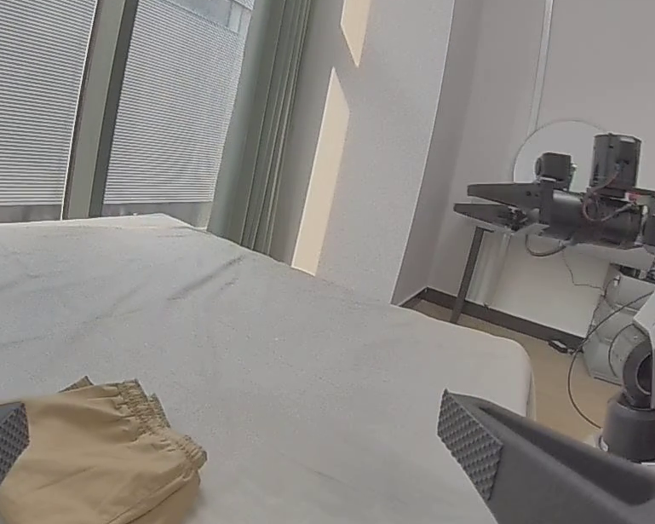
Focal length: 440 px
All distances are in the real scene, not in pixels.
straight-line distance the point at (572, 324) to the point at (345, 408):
2.4 metres
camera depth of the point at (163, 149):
1.7 metres
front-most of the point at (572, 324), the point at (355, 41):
The point at (355, 41)
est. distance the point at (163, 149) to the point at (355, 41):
1.2 metres
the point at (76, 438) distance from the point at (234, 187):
1.7 metres
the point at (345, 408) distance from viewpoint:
0.8 metres
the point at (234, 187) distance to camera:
2.0 metres
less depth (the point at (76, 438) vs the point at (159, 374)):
The point at (76, 438)
